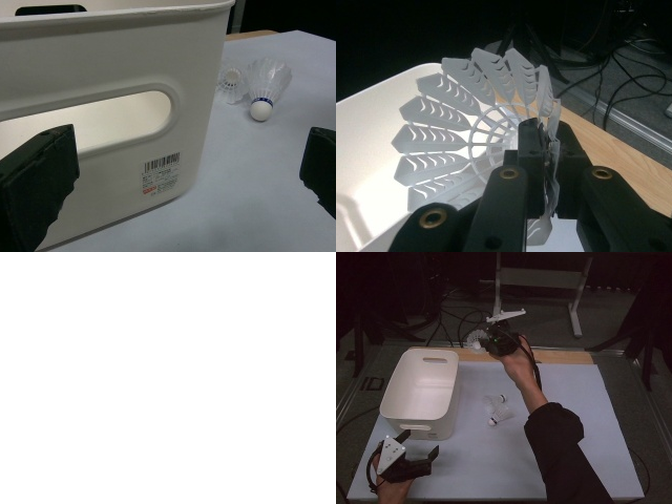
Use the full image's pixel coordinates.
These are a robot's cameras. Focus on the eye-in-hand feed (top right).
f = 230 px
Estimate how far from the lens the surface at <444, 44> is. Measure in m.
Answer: 1.31 m
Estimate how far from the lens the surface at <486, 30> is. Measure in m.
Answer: 1.43 m
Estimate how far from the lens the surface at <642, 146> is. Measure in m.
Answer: 1.09 m
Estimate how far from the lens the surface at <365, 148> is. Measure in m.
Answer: 0.34 m
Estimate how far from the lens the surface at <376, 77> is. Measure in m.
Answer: 1.17 m
